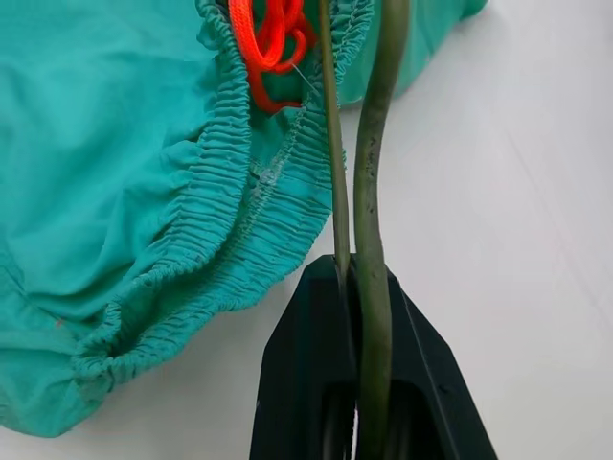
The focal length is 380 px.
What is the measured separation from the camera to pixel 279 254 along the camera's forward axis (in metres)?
0.114

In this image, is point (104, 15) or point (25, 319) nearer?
point (25, 319)

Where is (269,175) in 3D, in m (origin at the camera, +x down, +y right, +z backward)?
(-0.016, -0.010, -0.114)

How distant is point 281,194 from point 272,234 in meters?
0.012

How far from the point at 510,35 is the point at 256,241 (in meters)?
0.368

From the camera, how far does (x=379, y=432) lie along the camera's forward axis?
6.1 cm

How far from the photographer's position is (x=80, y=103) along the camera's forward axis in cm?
15.1

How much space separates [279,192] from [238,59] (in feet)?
0.137

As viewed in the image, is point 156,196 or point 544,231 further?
point 544,231

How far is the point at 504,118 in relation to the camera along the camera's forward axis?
1.009ft

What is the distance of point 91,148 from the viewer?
0.143 m

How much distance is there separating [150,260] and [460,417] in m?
0.086

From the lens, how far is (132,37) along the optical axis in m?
0.174

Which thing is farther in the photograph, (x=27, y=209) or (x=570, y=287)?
(x=570, y=287)

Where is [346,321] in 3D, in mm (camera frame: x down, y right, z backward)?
(16, 8, -66)

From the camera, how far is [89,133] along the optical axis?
0.474ft

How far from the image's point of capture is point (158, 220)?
4.50 inches

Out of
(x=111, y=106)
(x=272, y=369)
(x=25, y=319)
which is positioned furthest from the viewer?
(x=111, y=106)

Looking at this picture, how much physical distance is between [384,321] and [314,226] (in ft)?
0.181

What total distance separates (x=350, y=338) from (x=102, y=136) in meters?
0.131

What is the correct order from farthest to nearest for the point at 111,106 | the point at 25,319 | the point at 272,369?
the point at 111,106, the point at 25,319, the point at 272,369

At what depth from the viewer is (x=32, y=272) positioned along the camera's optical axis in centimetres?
11.6

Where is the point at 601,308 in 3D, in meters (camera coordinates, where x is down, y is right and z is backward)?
(0.061, 0.233, -0.290)
